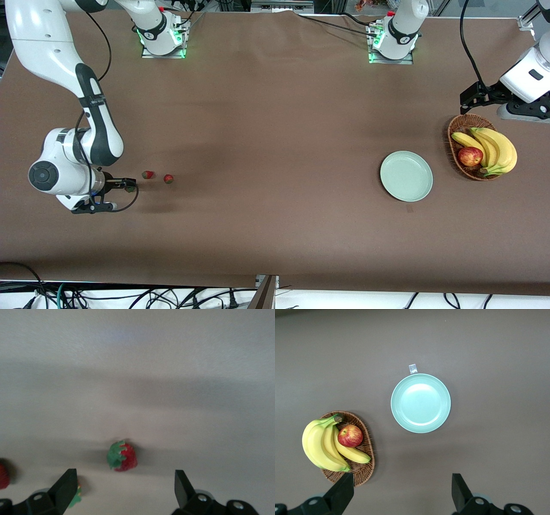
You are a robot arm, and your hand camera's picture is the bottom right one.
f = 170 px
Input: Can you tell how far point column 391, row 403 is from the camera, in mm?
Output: 555 millimeters
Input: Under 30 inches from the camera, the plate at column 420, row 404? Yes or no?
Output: yes
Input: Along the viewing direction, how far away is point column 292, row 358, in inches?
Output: 23 inches
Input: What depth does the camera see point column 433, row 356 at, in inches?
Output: 22 inches
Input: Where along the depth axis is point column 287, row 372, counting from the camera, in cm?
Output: 59 centimeters
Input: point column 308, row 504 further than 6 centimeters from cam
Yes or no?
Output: yes
